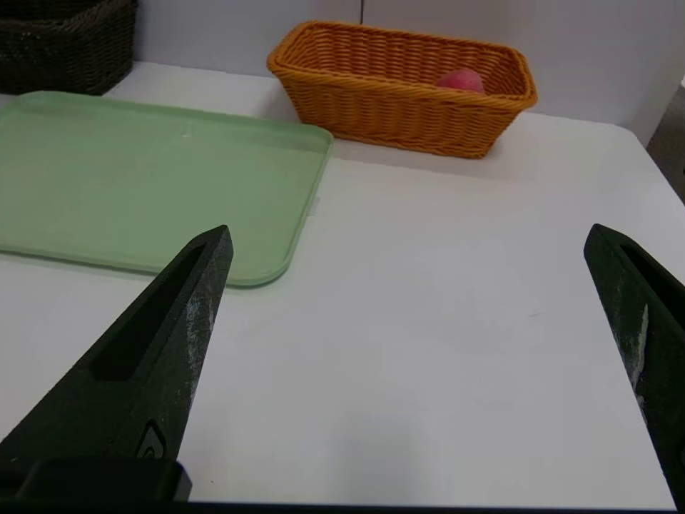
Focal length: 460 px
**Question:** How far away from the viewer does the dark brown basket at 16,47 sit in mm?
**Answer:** 505

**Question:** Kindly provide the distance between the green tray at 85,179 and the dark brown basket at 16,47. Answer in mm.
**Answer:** 202

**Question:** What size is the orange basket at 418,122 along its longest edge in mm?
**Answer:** 267

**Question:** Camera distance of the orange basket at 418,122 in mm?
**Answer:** 514

